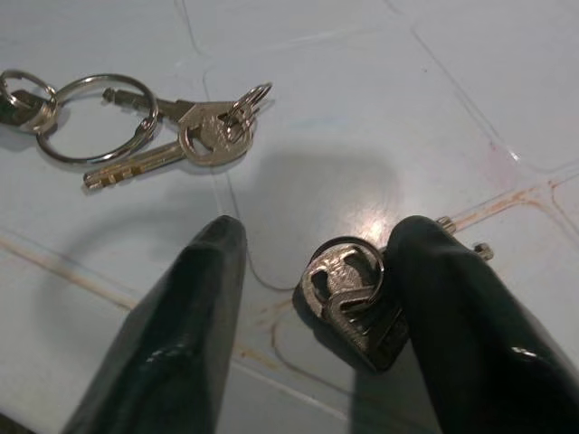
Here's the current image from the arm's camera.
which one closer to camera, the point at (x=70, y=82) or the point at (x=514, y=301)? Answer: point at (x=514, y=301)
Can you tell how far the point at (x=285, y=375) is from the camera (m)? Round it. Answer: 0.09
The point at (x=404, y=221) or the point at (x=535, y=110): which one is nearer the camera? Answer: point at (x=404, y=221)
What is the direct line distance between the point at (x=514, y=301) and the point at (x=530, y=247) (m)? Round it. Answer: 0.06
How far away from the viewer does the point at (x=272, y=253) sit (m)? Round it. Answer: 0.11
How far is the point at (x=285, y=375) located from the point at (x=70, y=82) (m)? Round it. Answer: 0.13
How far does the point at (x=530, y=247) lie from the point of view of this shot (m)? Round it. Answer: 0.12
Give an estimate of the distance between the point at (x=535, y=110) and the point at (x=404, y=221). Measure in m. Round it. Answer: 0.09
